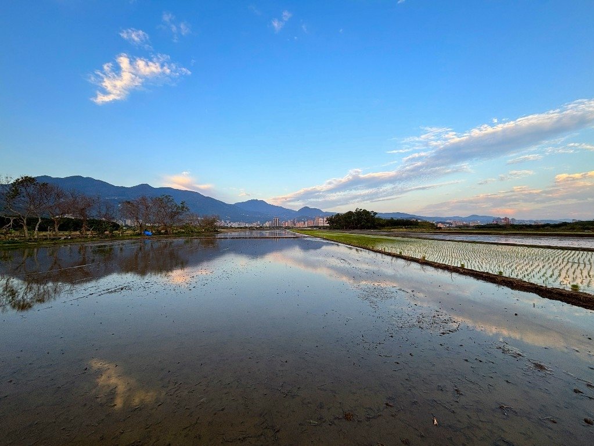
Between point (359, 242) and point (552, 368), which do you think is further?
point (359, 242)

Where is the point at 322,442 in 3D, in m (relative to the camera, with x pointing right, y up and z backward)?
(0.39, -3.35, -3.70)

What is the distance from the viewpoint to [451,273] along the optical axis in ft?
56.7

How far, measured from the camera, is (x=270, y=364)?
5863 millimetres

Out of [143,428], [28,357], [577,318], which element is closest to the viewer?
[143,428]

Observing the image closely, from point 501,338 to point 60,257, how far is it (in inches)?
1326

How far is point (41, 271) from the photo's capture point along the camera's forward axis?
1688cm

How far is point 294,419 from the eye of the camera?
13.7 feet

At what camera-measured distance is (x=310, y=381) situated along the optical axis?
524cm

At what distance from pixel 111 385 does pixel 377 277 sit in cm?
1436

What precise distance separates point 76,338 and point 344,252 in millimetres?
27458

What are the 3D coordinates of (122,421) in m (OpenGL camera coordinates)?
(-2.91, -3.31, -4.06)

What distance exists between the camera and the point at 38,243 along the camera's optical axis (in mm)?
35659

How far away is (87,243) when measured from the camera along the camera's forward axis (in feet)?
132

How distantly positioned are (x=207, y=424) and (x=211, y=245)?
3973 centimetres

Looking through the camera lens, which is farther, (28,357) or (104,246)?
(104,246)

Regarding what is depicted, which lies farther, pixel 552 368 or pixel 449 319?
pixel 449 319

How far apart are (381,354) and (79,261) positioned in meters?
26.2

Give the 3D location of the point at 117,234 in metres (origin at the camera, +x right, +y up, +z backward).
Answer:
(-43.05, -2.95, -58.51)

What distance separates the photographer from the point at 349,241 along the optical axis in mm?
45503

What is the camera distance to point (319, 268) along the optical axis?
19174 millimetres

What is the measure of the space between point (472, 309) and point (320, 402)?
8.57 m

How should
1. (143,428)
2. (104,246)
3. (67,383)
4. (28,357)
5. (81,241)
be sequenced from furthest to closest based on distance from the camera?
1. (81,241)
2. (104,246)
3. (28,357)
4. (67,383)
5. (143,428)
